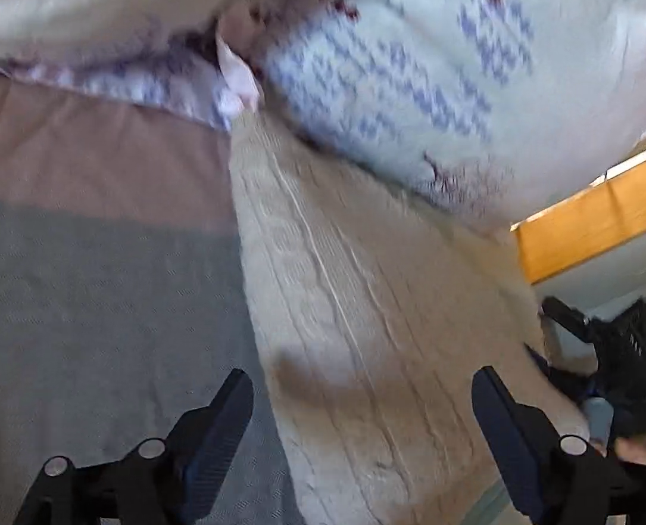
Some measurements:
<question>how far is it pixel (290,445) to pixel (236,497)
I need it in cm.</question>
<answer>3.2 centimeters</answer>
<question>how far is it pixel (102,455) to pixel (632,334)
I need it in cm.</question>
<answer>35.6 centimeters</answer>
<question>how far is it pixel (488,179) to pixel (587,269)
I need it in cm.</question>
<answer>161.4 centimeters</answer>
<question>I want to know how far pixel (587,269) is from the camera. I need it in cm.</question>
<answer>145.6 centimeters</answer>
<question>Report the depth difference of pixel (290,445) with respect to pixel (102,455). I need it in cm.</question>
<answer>3.5 centimeters</answer>
